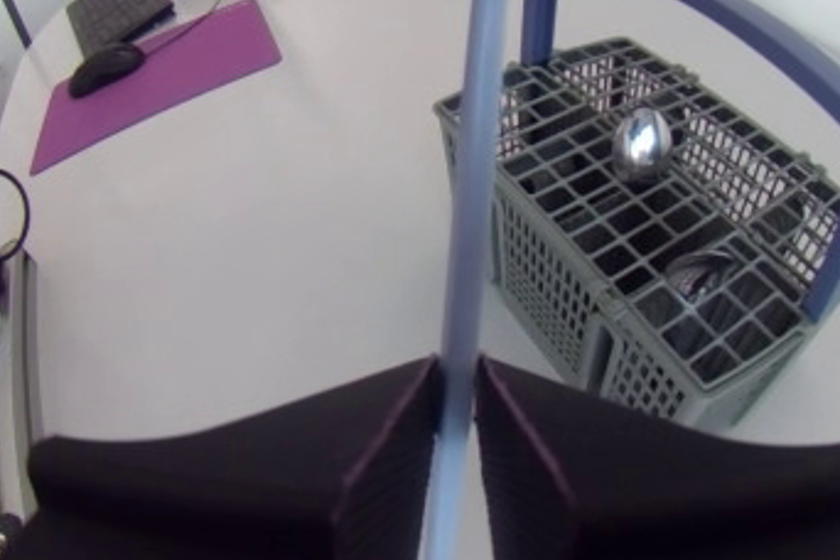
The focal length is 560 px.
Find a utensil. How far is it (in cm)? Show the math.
Pixel: (642, 141)
Edge pixels: (642, 109), (642, 180)
Span in the image = 180 − 109 = 71 px
True span ≈ 3.3 cm
Depth = focal length × true span / span in the image = 560 × 3.3 / 71 = 26.0 cm
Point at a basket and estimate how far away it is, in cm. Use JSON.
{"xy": [679, 357], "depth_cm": 19.1}
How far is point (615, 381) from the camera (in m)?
0.253
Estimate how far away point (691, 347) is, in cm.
20.5
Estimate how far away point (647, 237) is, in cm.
24.1
